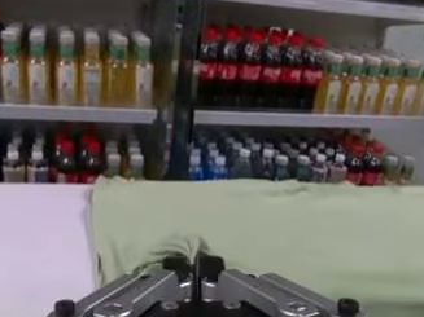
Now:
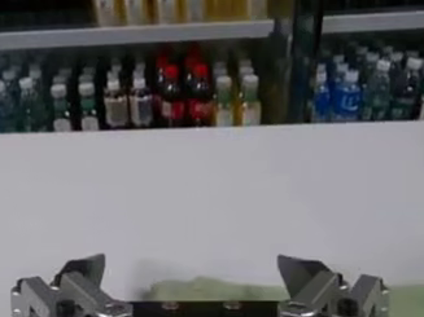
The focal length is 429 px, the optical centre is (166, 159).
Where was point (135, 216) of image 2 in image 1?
[23, 237]
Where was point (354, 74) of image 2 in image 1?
[222, 158]
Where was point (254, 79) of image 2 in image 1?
[140, 158]
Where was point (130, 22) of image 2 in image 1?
[33, 101]
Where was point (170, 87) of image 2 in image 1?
[66, 160]
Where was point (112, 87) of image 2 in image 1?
[11, 157]
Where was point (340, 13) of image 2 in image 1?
[209, 109]
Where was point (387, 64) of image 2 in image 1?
[248, 151]
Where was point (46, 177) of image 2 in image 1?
out of view
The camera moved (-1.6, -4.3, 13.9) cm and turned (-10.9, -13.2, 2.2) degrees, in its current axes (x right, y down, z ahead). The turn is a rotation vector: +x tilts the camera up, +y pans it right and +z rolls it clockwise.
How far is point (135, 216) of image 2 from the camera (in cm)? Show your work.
Same point in image 1: (23, 237)
Lens distortion: small
With the camera's turn undone = (23, 237) rotated by (10.9, 13.2, -2.2) degrees = (130, 156)
Shift in y = 156 - 216 = -60 px
Pixels from centre = 156 - 159 = -3 px
Depth = (focal length × move down - pixels from centre × move ahead) / shift = (429 × (-4.3) - (-3) × 13.9) / (-60) = (-1844.7 - (-41.7)) / (-60) = -1803 / (-60) = 30.1 cm
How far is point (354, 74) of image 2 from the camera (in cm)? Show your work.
Same point in image 1: (222, 158)
Lens distortion: small
With the camera's turn undone = (222, 158) rotated by (10.9, 13.2, -2.2) degrees = (328, 68)
Shift in x = 328 - 354 = -26 px
Pixels from centre = 328 - 166 = 162 px
Depth = (focal length × move right - pixels from centre × move ahead) / shift = (429 × (-1.6) - 162 × 13.9) / (-26) = (-686.4 - 2251.8) / (-26) = -2938.2 / (-26) = 113.0 cm
